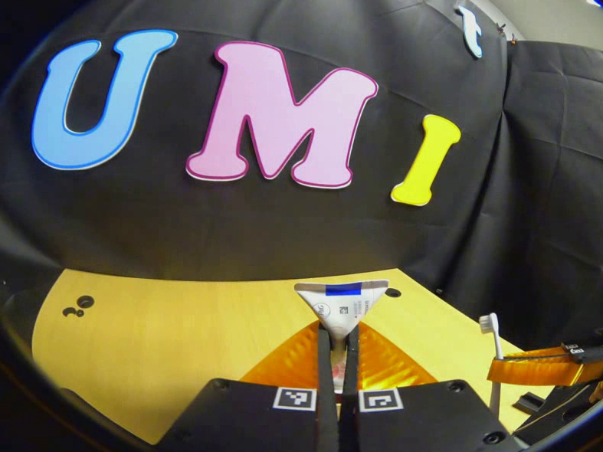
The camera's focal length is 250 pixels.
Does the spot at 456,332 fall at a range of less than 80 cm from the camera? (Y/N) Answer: Y
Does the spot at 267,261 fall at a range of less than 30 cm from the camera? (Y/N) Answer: N
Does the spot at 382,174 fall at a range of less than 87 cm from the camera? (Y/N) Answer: Y
